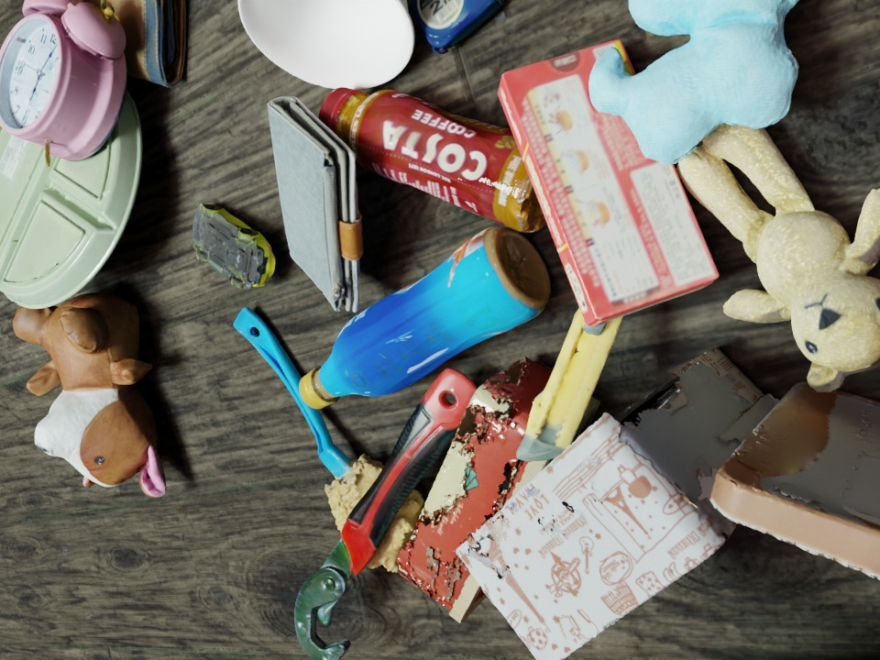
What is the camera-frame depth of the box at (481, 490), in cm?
57.0
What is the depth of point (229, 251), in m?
0.689
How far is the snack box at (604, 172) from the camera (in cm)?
48.0
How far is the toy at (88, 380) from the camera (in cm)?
80.3
